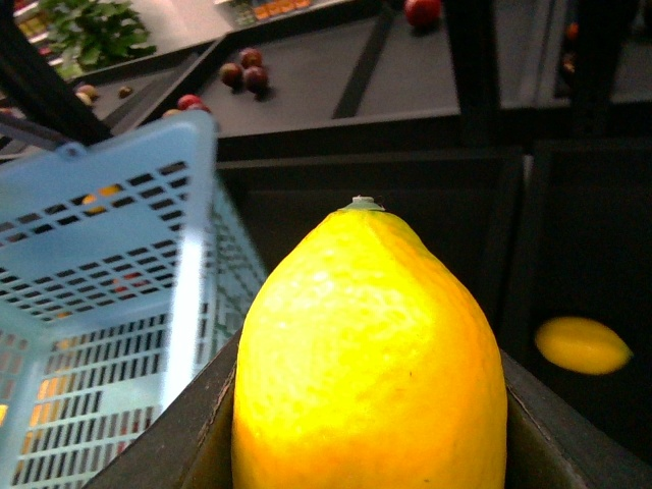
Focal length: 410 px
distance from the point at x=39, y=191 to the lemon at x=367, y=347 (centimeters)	38.5
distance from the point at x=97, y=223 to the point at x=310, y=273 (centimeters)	37.2
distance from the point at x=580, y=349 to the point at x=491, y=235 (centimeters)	18.2
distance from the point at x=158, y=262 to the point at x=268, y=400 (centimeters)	39.6
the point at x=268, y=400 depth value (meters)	0.065
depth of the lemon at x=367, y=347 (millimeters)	64
